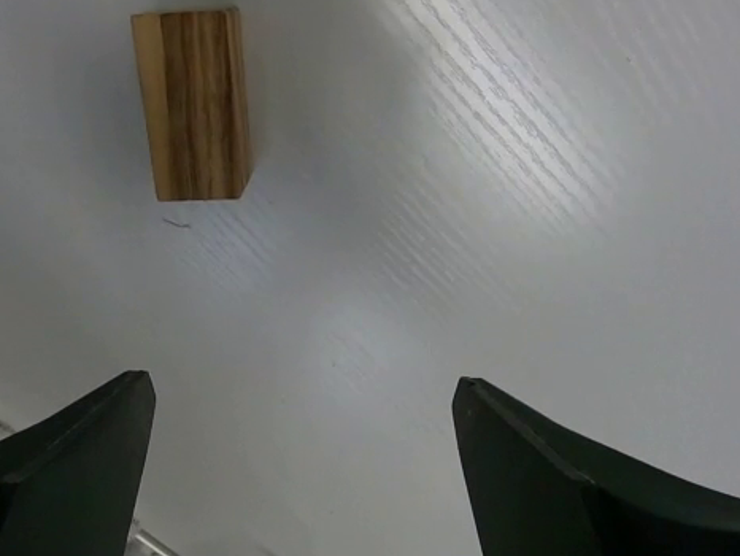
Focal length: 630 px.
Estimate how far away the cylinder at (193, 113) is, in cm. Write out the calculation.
Real size ≈ 5.8 cm
Edge pixels: (184, 11), (202, 199)
Size in pixels = sqrt((202 - 184)^2 + (199 - 11)^2) = 189 px
Distance = focal length * real size / size in pixels = 630 * 5.8 / 189 = 19.3 cm
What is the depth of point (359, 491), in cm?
30.8
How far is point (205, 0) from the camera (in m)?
0.211
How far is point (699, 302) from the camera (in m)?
0.252
